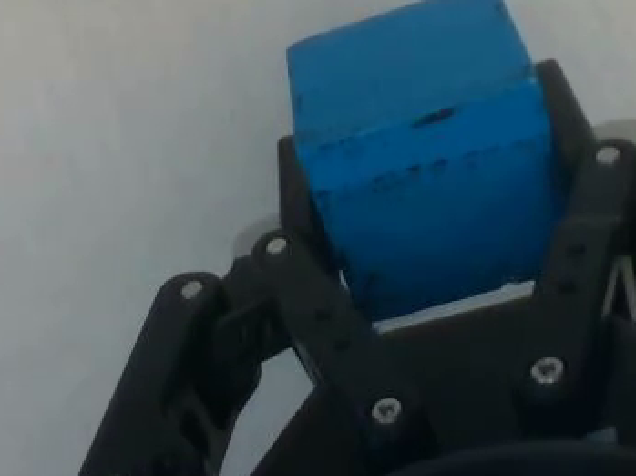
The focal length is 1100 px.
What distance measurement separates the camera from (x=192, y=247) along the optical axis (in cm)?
43.9

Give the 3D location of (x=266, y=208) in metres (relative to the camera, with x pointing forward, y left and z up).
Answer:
(0.429, 0.020, 0.011)

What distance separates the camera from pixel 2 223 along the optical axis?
438 millimetres

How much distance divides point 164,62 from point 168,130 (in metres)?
0.03

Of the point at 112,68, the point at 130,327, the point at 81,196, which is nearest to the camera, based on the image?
the point at 112,68

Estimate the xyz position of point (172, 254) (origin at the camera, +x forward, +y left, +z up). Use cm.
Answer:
(44.1, 5.8, -0.7)

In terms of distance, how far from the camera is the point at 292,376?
1.546 ft

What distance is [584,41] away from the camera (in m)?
0.39

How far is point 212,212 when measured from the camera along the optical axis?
16.96 inches

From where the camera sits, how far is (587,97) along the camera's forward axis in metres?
0.40

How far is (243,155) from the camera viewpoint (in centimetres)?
41.7

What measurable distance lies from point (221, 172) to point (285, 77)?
0.05 meters

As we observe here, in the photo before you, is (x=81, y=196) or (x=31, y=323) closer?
(x=81, y=196)

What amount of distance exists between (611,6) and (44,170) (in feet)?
0.70

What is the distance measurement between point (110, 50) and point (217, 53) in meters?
0.04

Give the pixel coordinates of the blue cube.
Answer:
(423,175)

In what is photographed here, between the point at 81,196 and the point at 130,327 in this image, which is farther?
the point at 130,327

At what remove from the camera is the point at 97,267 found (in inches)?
17.60
